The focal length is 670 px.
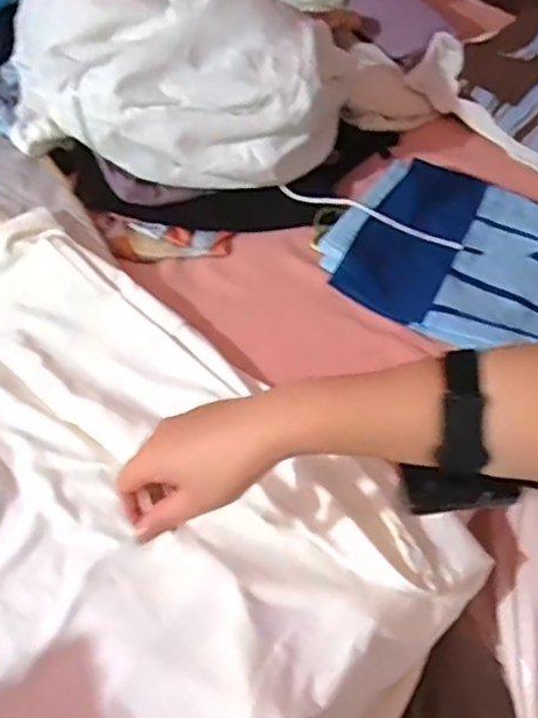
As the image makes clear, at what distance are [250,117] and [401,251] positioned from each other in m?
0.217

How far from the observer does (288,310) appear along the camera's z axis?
2.310 feet

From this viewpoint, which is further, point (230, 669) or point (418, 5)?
point (418, 5)

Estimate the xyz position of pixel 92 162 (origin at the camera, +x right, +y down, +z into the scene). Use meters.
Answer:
(-0.201, -0.224, 0.761)

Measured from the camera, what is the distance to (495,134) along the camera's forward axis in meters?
0.856

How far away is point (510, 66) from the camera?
2.718 ft

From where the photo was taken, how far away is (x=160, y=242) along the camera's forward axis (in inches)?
29.89

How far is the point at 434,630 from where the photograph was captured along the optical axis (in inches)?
21.33

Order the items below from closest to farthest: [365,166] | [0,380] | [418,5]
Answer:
[0,380], [365,166], [418,5]

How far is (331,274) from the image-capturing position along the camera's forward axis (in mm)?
710

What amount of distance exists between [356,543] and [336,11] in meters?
0.804

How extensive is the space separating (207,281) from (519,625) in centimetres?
45.3

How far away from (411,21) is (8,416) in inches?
31.86

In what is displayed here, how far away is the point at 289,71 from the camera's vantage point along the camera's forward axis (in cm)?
68.1

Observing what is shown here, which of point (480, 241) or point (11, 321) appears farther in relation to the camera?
point (480, 241)

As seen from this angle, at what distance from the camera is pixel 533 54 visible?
0.859 metres

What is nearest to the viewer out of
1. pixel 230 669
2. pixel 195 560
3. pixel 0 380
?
pixel 230 669

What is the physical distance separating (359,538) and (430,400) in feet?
0.718

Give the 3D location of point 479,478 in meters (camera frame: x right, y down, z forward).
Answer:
(0.119, 0.067, 0.375)

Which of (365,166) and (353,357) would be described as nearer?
(353,357)

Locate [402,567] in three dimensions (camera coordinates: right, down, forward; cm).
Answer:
(10.6, 16.6, 52.7)

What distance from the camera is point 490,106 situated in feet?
2.789

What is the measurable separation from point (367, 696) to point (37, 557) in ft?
0.942
